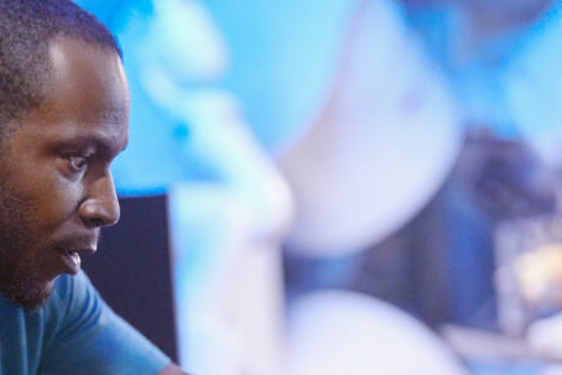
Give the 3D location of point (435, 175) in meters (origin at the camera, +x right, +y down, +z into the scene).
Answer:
(0.70, -0.05, 4.91)

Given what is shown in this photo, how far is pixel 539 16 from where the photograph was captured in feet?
16.2

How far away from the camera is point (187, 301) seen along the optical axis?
3697 mm

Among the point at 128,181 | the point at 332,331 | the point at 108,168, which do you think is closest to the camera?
the point at 108,168

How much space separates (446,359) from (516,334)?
571 mm

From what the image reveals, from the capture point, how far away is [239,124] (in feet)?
13.6

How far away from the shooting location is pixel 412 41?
15.8 ft

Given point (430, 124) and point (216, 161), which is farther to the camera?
point (430, 124)

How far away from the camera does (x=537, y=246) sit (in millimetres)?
5123

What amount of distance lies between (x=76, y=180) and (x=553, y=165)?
170 inches

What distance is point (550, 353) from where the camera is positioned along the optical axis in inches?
178

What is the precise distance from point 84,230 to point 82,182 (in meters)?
0.05

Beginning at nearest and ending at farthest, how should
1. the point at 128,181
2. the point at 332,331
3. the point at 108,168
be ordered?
1. the point at 108,168
2. the point at 128,181
3. the point at 332,331

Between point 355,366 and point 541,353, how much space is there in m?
0.81

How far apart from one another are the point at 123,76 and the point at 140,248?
91 cm

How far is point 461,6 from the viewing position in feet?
16.5

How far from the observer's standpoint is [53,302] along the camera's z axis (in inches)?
47.5

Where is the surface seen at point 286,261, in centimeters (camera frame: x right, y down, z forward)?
(3, 34, 489)

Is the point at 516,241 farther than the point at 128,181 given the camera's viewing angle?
Yes

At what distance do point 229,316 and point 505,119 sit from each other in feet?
6.61

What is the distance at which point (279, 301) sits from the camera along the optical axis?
4.38 m

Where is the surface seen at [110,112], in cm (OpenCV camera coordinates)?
(-16, -7, 103)
